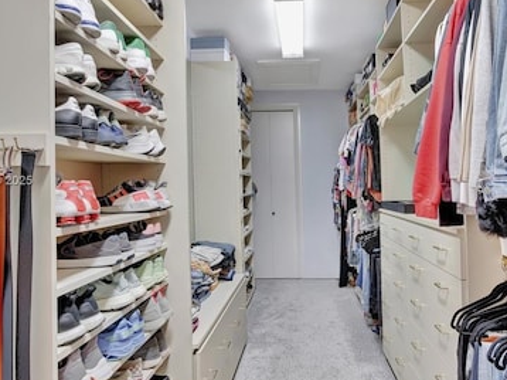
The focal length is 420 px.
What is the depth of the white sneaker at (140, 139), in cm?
148.7
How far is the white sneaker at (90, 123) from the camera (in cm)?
112.0
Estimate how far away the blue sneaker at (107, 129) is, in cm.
121.0
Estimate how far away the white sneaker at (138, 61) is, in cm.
143.8
